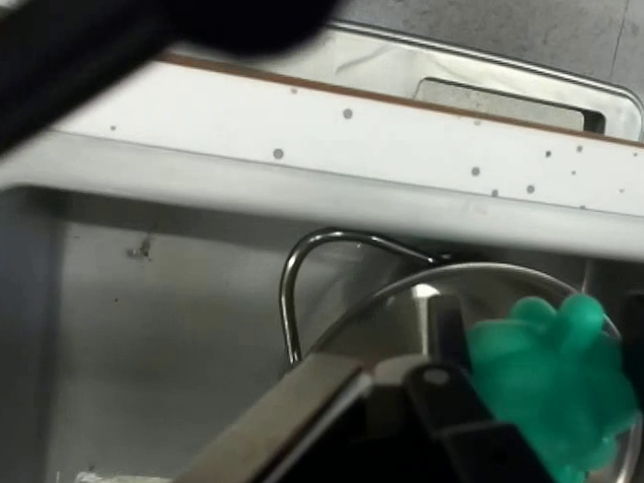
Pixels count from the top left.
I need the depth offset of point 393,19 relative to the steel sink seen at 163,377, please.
Estimated 50.6 centimetres.
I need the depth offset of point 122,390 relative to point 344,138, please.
Estimated 6.7 centimetres.
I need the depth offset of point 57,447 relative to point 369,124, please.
Estimated 7.3 centimetres.
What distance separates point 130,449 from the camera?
Depth: 27.0 centimetres.
